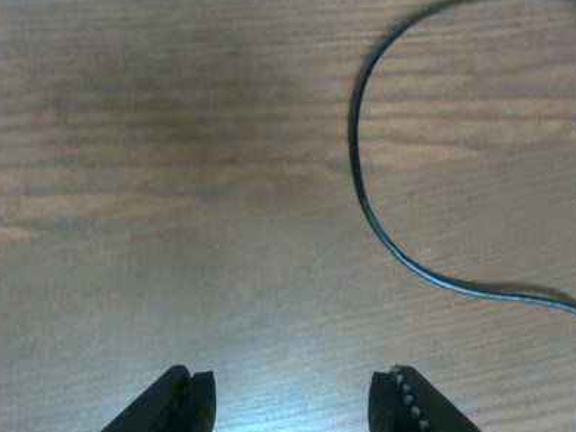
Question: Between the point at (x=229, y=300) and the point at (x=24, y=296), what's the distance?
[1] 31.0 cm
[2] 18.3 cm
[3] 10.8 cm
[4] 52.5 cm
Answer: 3

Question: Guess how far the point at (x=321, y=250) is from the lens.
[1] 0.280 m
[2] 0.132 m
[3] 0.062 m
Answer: 1

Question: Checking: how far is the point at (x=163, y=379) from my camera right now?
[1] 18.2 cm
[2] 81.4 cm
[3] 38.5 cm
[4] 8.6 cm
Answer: 4

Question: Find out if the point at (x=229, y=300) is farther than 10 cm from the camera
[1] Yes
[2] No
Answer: 1

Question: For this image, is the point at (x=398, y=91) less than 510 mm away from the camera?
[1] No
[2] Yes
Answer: 2

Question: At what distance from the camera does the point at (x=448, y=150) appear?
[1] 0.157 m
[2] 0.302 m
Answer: 2

